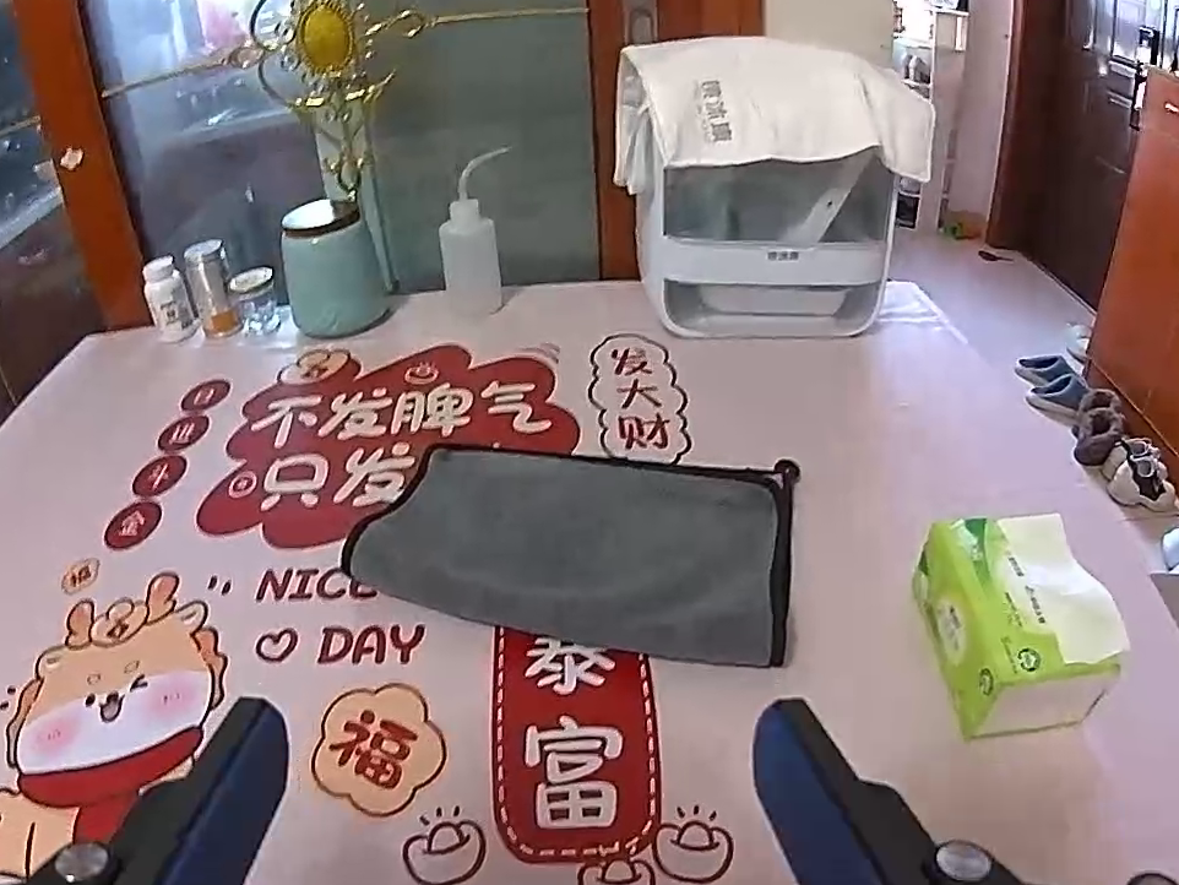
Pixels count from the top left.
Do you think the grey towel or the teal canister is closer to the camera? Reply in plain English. Out of the grey towel and the teal canister, closest to the camera is the grey towel.
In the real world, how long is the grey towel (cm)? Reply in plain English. Lengthwise, the grey towel comes in at around 29.8 centimeters.
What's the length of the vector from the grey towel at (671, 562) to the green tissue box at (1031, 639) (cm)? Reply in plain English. From the grey towel at (671, 562) to the green tissue box at (1031, 639) it is 24.6 centimeters.
